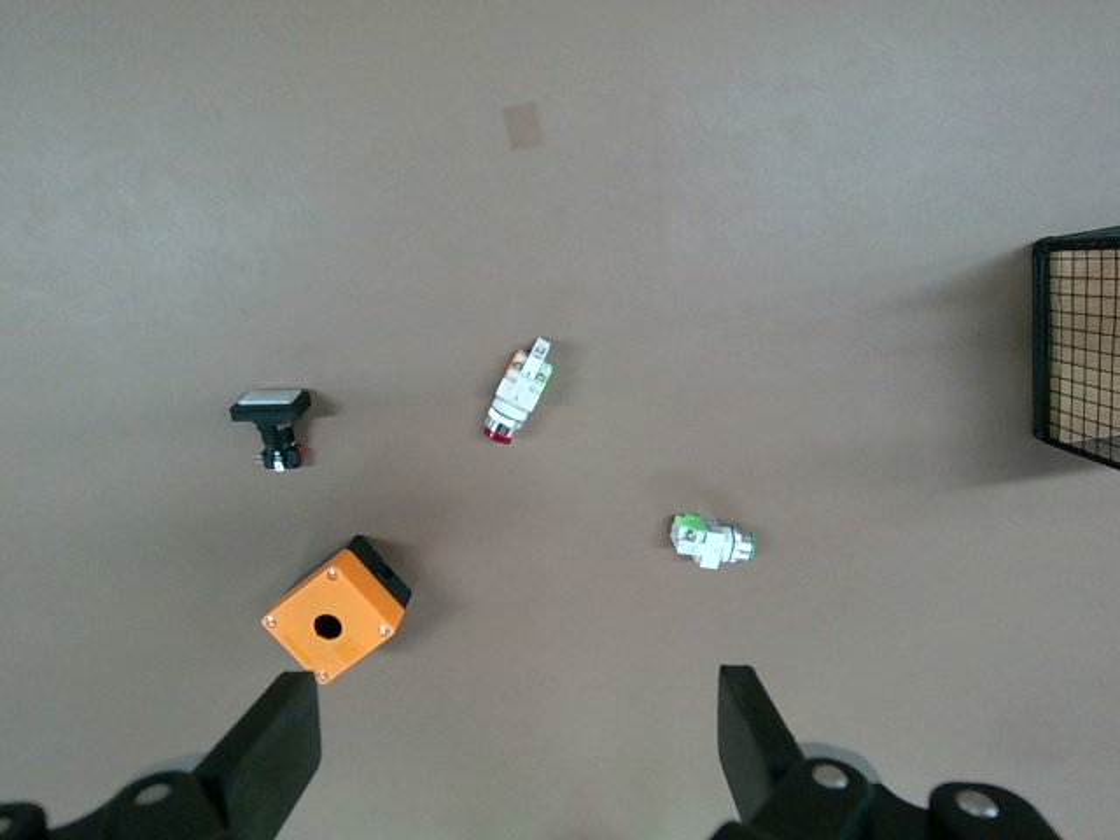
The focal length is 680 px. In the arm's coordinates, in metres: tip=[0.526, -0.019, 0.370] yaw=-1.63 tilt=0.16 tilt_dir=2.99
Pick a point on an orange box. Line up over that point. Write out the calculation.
Orange box: at (343, 611)
Going straight down, the gripper lands at: (558, 387)
Gap right in the picture ~ -0.163 m
Gap up in the picture ~ -0.153 m
Picture right, in the arm's axes = (cos(yaw), sin(yaw)) = (cos(-1.63), sin(-1.63)) = (-0.059, -0.998)
Picture up, in the arm's axes = (-sin(yaw), cos(yaw)) = (0.998, -0.059)
Move = gap right * picture right + gap up * picture up = -0.163 * (-0.059, -0.998) + (-0.153) * (0.998, -0.059) = (-0.143, 0.172) m
New position = tip + move = (0.526, -0.019) + (-0.143, 0.172) = (0.383, 0.153) m
Distance to move = sqrt((-0.143)**2 + 0.172**2) = 0.224 m
Lined up before the move (within 0.02 m)? 0.224 >= 0.02, so no
